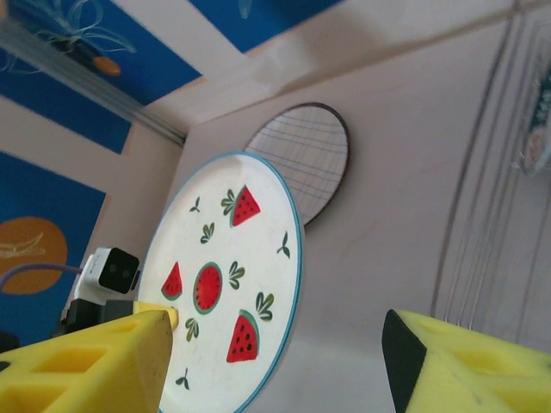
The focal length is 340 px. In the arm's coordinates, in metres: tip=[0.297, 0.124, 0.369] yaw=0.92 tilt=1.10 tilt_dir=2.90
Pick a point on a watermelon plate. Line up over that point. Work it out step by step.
Watermelon plate: pixel (225, 285)
Where the gripper would land: (493, 372)
Offset right in the image ≈ -0.128 m
Offset up in the image ≈ 0.054 m
Image right, in the arm's axes = (cos(yaw), sin(yaw)) = (cos(0.92), sin(0.92)) = (0.606, 0.796)
Image up, in the arm's axes = (-sin(yaw), cos(yaw)) = (-0.796, 0.606)
Move = offset right * image right + offset up * image up = -0.128 * (0.606, 0.796) + 0.054 * (-0.796, 0.606) = (-0.121, -0.069) m
New position = tip + move = (0.297, 0.124) + (-0.121, -0.069) = (0.176, 0.055) m
Distance to move = sqrt((-0.121)^2 + (-0.069)^2) = 0.139 m
Lined up before the move (within 0.02 m)? 0.139 >= 0.02, so no
